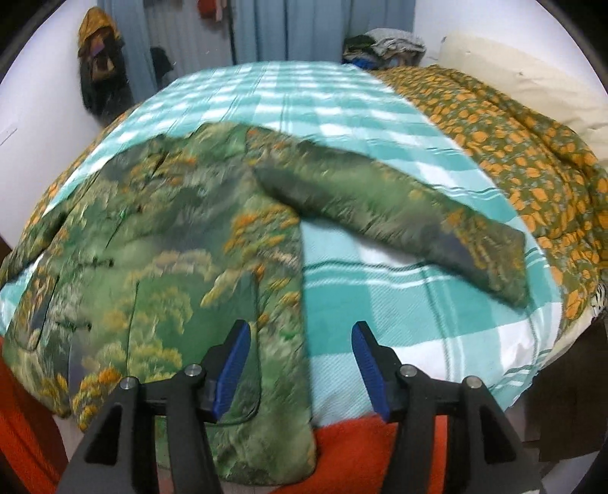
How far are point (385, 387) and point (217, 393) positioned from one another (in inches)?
2.22

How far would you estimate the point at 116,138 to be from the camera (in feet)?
1.945

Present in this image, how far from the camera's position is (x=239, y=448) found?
13.4 centimetres

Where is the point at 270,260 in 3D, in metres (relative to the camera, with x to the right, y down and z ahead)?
(-0.029, -0.001, 0.237)

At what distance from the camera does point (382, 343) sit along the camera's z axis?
0.210 meters

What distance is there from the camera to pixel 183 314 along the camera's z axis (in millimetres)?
198

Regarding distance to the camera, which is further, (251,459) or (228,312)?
(228,312)

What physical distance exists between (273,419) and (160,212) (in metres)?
0.305

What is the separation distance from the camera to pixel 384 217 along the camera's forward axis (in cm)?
26.6

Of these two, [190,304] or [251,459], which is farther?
[190,304]

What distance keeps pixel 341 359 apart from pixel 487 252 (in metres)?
0.235

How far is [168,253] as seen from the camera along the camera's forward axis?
24.3 cm

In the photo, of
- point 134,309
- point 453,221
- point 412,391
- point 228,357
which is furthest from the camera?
point 453,221

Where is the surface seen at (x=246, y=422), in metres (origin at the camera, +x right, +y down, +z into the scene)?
(-0.041, 0.125, 0.147)

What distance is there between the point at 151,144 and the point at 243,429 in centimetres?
58.1

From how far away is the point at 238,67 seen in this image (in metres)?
1.116

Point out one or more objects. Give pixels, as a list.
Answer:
- orange blanket (361, 456)
- orange-flowered quilt (513, 151)

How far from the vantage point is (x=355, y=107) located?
0.622 m
